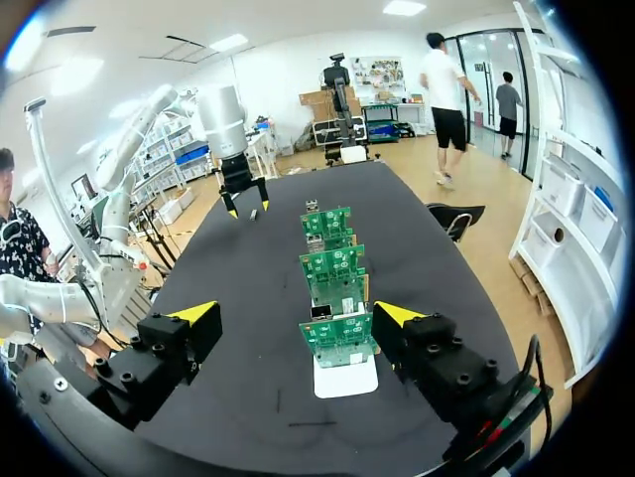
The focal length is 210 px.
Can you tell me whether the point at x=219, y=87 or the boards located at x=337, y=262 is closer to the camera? Pretty sure it's the boards located at x=337, y=262.
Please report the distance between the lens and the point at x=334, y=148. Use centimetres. Somewhere near 296.8 centimetres.
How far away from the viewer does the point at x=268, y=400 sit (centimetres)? Depth: 20.4 centimetres.
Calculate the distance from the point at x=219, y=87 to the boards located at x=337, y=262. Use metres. Roughly 0.448 metres.
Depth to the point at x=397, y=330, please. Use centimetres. Roughly 7.5 centimetres.
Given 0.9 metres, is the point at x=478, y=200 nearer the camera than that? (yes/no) No
